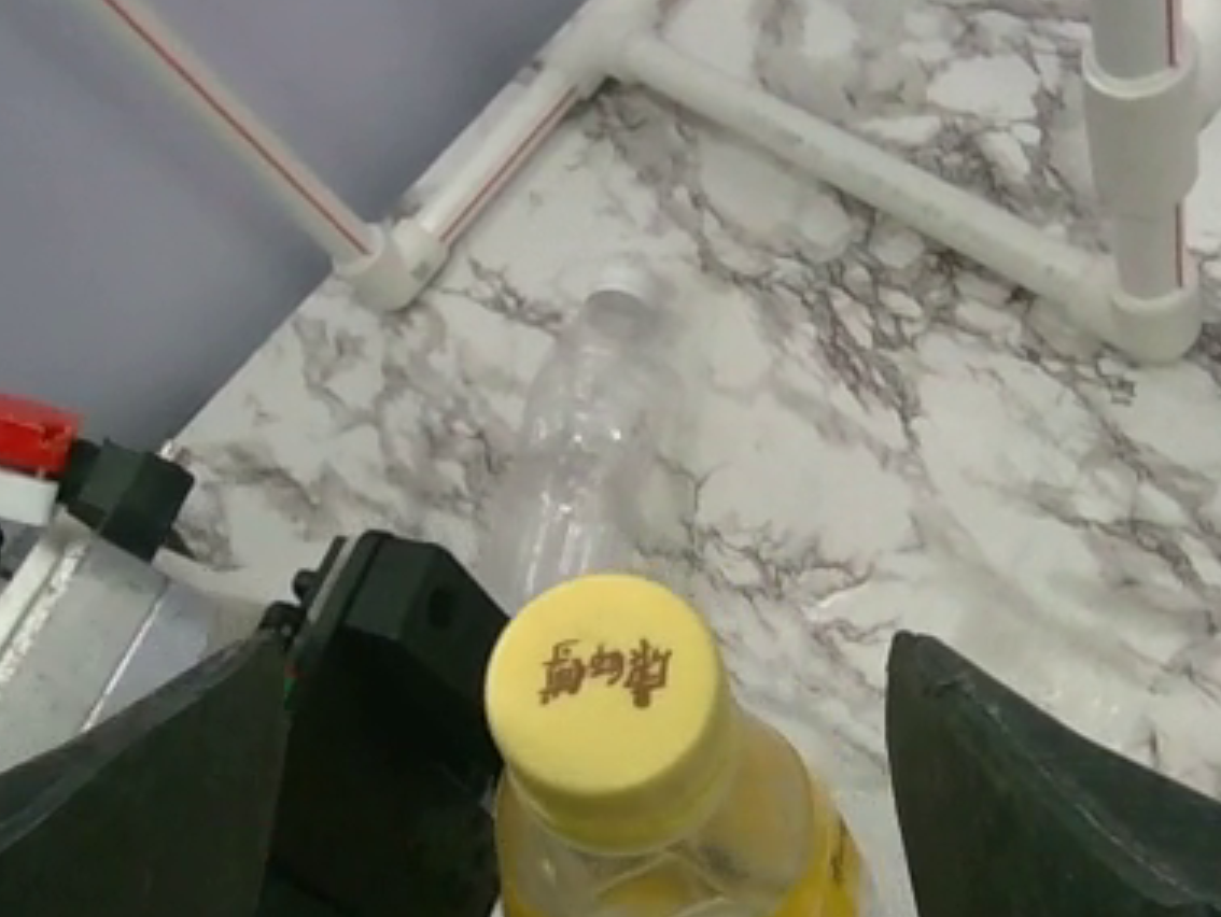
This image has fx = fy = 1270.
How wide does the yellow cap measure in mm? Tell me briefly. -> Something like 28 millimeters.
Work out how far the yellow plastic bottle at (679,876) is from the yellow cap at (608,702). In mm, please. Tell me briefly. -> Just about 40 millimeters.
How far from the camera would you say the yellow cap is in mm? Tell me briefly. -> Close to 153 millimeters.
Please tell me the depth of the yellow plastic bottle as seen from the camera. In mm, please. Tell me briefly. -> That's 179 millimeters.
